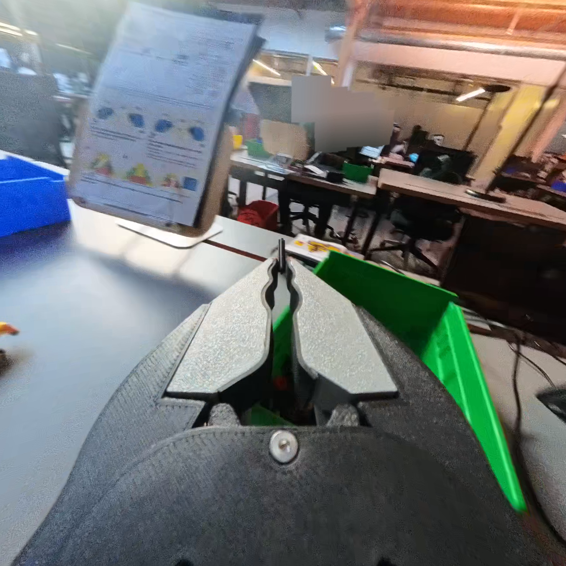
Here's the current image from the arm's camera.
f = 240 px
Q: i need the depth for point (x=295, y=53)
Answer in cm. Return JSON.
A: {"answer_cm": 491}
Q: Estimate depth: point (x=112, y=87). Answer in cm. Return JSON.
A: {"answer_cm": 49}
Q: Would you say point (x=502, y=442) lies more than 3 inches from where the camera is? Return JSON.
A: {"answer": true}
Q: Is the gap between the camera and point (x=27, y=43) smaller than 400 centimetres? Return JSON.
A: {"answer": false}
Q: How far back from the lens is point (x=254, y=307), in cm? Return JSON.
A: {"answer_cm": 9}
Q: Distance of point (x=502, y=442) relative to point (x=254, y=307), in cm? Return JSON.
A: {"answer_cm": 24}
